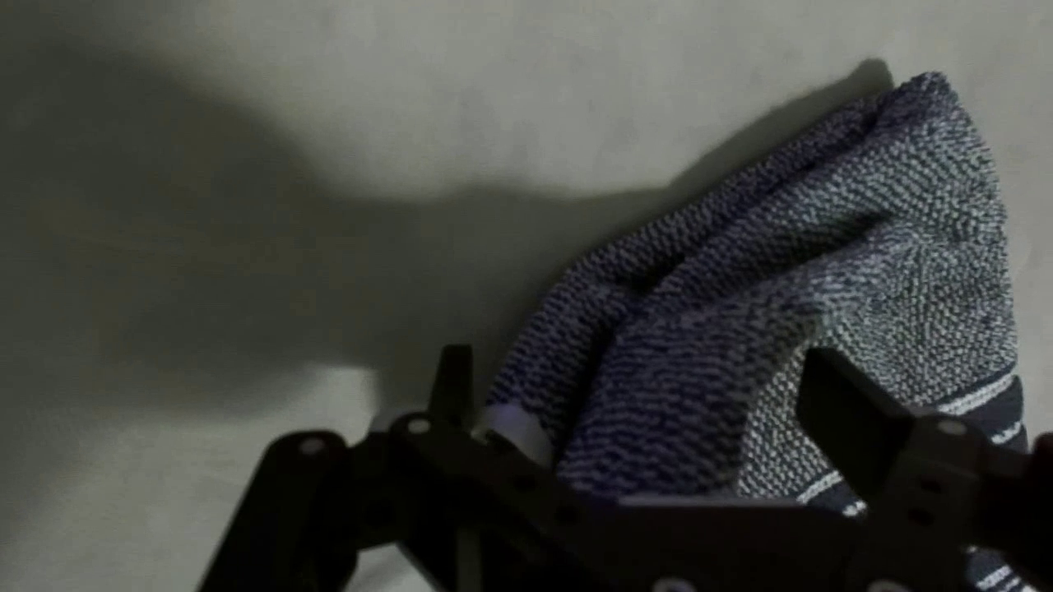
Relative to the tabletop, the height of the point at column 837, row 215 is 3.5 cm.
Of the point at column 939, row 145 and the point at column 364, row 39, the point at column 364, row 39 is lower.
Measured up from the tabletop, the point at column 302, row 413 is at 0.0 cm.
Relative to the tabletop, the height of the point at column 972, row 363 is 3.5 cm.
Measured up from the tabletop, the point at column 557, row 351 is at 2.8 cm.
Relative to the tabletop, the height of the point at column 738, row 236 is 3.0 cm.
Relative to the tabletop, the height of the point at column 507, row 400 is 3.3 cm.
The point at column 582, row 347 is 2.9 cm above the tabletop.
